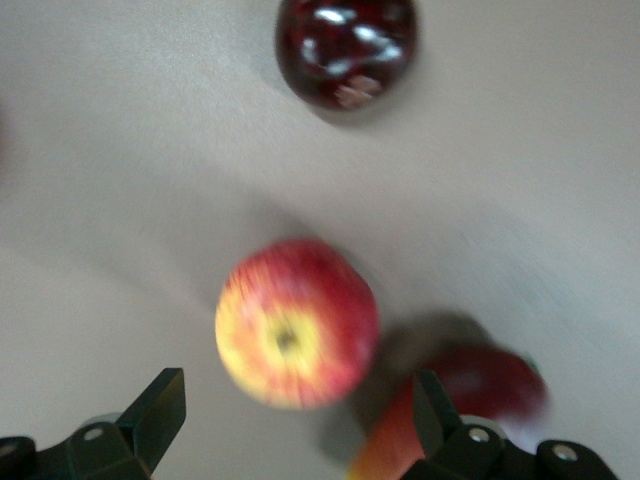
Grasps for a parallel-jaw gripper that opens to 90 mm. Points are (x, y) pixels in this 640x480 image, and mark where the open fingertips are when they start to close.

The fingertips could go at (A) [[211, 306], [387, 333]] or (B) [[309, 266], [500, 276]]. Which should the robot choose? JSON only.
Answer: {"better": "A", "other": "finger_hits_object"}

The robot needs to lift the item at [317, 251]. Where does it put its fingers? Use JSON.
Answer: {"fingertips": [[208, 288], [392, 330]]}

